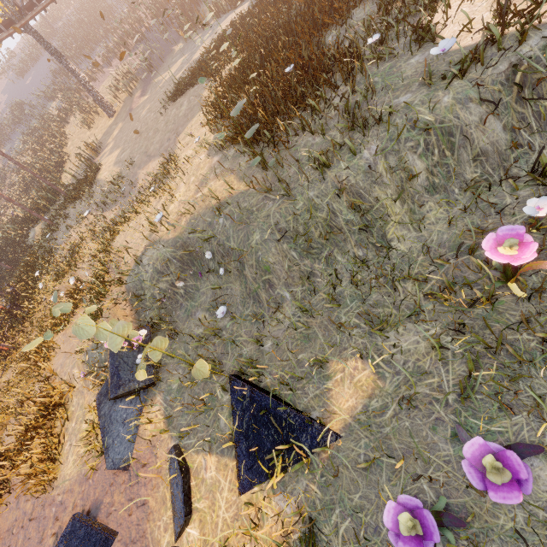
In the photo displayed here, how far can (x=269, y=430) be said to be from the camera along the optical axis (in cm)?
340

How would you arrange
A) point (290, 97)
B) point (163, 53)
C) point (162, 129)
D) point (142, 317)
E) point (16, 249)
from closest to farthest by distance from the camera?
point (290, 97) < point (142, 317) < point (162, 129) < point (16, 249) < point (163, 53)

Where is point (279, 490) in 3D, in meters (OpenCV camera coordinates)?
(0.07, 2.46, 3.10)

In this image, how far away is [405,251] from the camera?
3.59 metres

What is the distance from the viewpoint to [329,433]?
309cm

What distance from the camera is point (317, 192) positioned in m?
3.73

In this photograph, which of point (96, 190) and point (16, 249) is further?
point (16, 249)

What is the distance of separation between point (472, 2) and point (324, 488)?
655 centimetres

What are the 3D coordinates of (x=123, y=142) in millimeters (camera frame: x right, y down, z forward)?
(-8569, -7495, 15625)

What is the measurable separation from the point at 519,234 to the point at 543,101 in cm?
202

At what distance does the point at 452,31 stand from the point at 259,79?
4249 mm

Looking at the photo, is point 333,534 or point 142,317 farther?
point 142,317

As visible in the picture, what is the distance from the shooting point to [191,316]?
569 centimetres

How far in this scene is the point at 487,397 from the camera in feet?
8.27

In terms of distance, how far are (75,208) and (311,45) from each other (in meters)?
13.6

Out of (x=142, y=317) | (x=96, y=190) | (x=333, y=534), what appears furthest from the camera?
(x=96, y=190)

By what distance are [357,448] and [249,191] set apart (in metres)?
3.89

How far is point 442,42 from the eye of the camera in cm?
309

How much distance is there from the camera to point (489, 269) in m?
2.77

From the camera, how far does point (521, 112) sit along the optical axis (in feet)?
10.4

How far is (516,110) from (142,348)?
683 cm

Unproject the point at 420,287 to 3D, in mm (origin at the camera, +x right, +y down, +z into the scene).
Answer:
(1653, 159, 3084)

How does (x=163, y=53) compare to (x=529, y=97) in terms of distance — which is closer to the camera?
(x=529, y=97)
